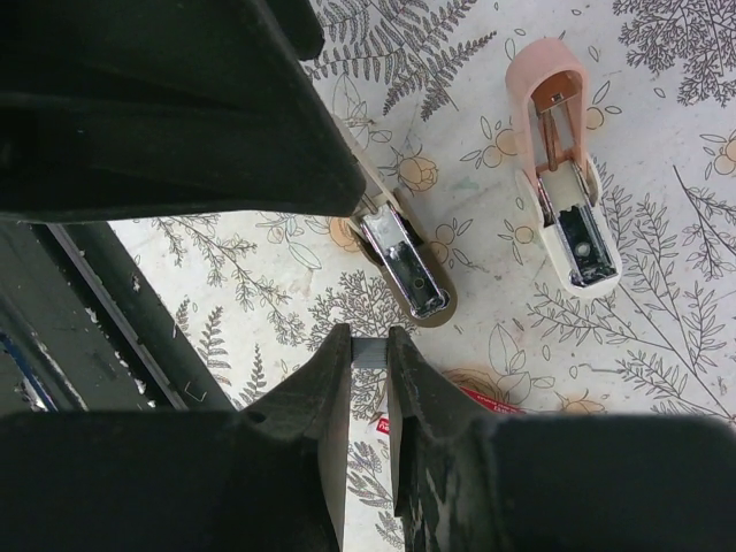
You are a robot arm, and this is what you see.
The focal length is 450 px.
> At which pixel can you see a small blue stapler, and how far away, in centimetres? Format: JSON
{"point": null, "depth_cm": null}
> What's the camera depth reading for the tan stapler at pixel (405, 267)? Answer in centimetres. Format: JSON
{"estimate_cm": 20.3}
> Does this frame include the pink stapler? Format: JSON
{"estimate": true}
